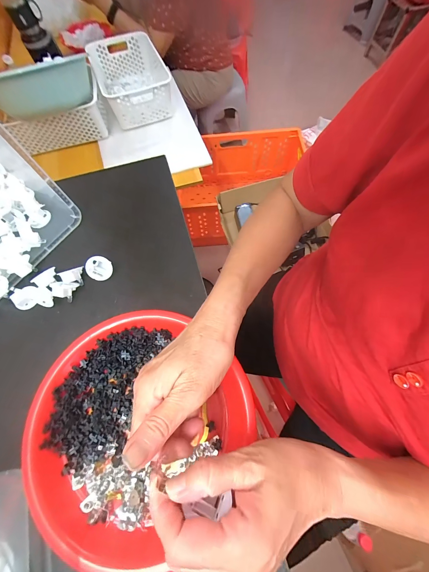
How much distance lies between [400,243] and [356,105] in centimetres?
12.2

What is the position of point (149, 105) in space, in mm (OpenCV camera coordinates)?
(-203, -565, 757)

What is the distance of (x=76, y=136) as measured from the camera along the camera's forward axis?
2.483 ft

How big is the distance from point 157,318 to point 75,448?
0.158 metres

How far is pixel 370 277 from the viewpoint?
0.220 meters

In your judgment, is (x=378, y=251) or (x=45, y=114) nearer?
(x=378, y=251)

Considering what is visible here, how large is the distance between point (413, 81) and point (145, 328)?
1.026 feet

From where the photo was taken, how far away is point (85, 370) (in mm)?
279

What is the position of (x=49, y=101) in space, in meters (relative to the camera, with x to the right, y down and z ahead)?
(-0.448, -0.501, 0.657)

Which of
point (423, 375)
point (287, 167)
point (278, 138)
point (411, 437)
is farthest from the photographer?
point (287, 167)

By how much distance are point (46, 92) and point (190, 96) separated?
65.3cm

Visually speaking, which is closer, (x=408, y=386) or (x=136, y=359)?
(x=408, y=386)

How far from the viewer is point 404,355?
208 mm

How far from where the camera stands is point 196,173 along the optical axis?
0.752 metres

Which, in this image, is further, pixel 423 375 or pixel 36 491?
pixel 36 491

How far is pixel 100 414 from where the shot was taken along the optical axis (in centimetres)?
26.5

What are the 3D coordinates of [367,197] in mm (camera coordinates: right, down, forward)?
(129, -75, 204)

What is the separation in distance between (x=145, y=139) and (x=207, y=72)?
54.4cm

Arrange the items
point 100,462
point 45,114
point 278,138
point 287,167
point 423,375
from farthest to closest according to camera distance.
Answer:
point 287,167 > point 278,138 > point 45,114 > point 100,462 > point 423,375

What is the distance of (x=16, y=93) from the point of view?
608 millimetres

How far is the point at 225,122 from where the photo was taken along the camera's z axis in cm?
157.8

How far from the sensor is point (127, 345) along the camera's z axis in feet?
0.946

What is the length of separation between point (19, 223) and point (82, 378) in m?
0.247
